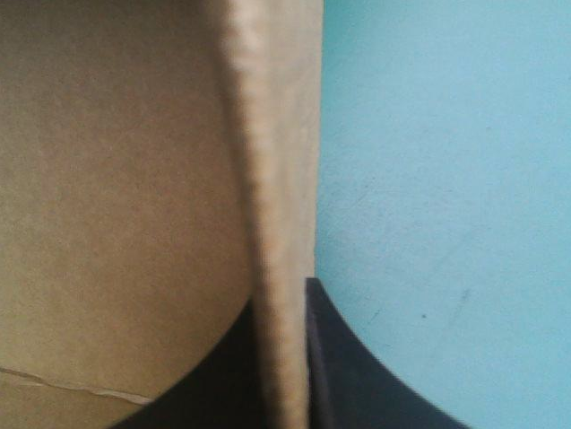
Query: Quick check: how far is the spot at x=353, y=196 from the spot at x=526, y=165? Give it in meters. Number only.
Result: 0.150
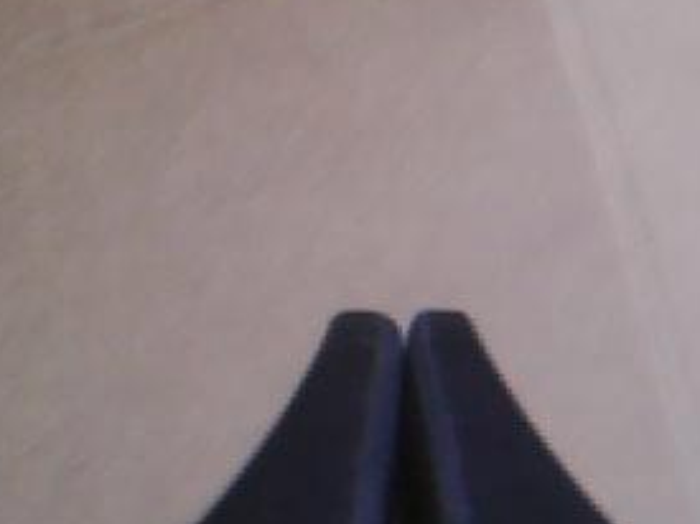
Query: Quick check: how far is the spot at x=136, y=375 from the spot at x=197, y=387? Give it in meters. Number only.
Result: 0.016
